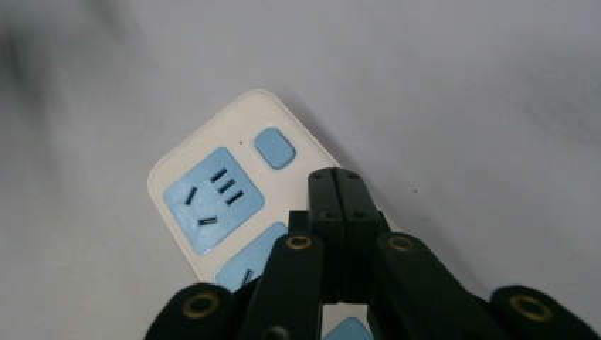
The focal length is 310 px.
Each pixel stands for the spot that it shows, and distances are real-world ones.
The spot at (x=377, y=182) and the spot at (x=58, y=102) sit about 8.2 inches from each other.
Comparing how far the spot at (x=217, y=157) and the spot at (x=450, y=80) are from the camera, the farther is the spot at (x=450, y=80).
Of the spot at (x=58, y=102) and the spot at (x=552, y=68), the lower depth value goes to the spot at (x=552, y=68).
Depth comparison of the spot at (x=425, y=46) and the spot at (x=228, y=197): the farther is the spot at (x=425, y=46).
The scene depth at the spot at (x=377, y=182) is 5.7 inches.
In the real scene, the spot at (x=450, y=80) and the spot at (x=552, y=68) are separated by 1.8 inches, point to point.
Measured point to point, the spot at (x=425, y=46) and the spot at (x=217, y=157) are 4.8 inches apart.
